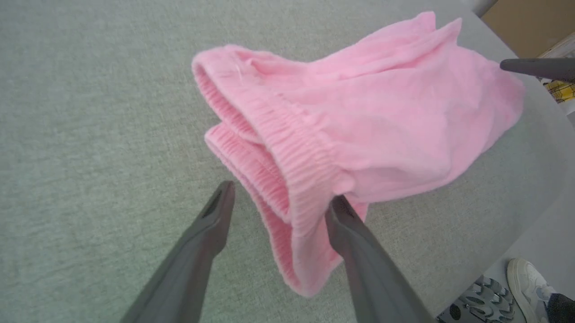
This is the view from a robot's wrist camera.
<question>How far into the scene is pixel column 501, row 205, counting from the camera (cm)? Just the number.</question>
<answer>21.9</answer>
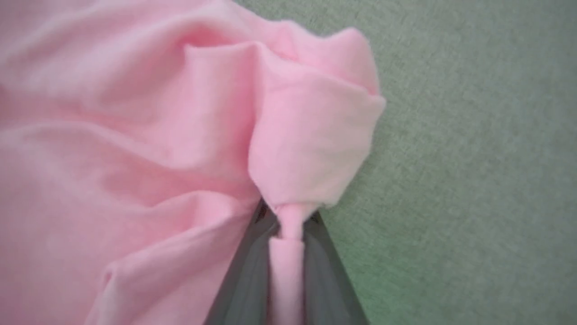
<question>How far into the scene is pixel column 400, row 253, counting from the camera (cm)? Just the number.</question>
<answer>10.2</answer>
